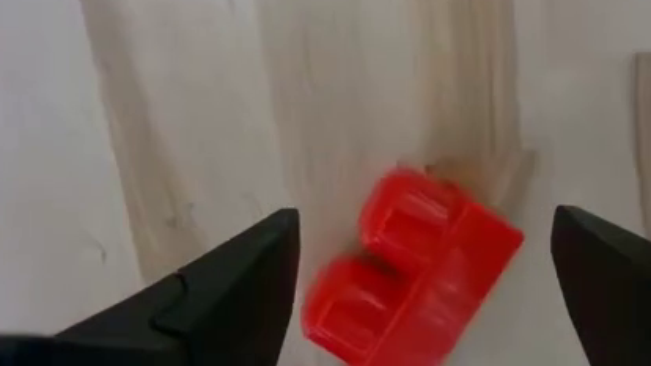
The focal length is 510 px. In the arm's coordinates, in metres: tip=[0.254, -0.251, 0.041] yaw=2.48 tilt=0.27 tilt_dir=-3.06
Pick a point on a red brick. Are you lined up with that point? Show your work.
Red brick: pixel (412, 286)
Spot straight below the gripper: (400, 190)
Gap right in the picture ≈ 0.002 m
Gap up in the picture ≈ -0.026 m
Picture right, in the arm's axes = (cos(yaw), sin(yaw)) = (cos(2.48), sin(2.48)) = (-0.789, 0.614)
Picture up, in the arm's axes = (-sin(yaw), cos(yaw)) = (-0.614, -0.789)
Move = gap right · picture right + gap up · picture up = 0.002 · (-0.789, 0.614) + (-0.026) · (-0.614, -0.789) = (0.014, 0.022) m
Goal = tip + move = (0.254, -0.251) + (0.014, 0.022) = (0.268, -0.229) m
Length of the move = √(0.014² + 0.022²) = 0.026 m
Lined up (within 0.02 m)? 0.026 ≥ 0.02, so no
